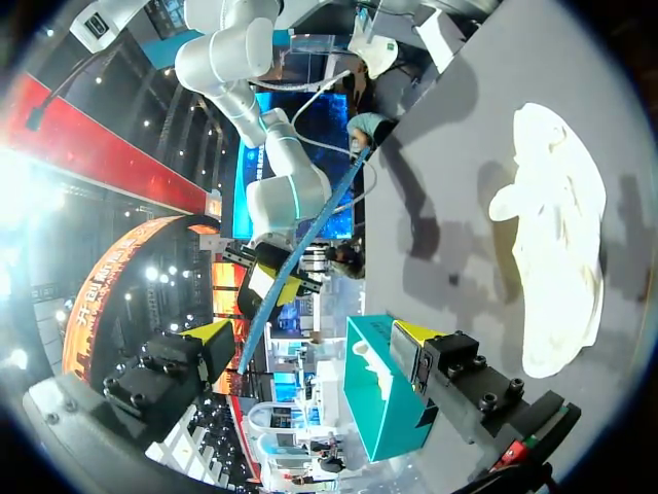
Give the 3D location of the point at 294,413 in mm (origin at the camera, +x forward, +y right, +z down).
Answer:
(4712, -771, 4619)

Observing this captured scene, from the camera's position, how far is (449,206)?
383 millimetres

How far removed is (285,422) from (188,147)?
8.05 metres

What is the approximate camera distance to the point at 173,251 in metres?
4.72

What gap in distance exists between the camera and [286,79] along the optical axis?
400.6 cm

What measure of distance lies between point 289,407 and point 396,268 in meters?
6.30

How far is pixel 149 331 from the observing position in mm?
3622

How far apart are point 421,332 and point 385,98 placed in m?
2.81

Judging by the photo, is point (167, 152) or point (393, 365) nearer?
point (393, 365)

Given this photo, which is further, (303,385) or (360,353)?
(303,385)

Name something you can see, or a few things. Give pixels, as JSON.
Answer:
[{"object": "sneaker", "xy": [556, 247]}]

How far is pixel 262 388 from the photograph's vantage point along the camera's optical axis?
19.381 feet

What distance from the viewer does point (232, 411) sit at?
5.15 metres

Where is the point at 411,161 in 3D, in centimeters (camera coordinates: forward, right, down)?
(52.5, 24.3, -23.2)

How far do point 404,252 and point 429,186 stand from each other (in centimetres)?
20.8

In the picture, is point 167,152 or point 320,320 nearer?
point 167,152

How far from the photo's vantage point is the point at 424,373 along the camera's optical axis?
0.217ft

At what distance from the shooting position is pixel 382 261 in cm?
75.0
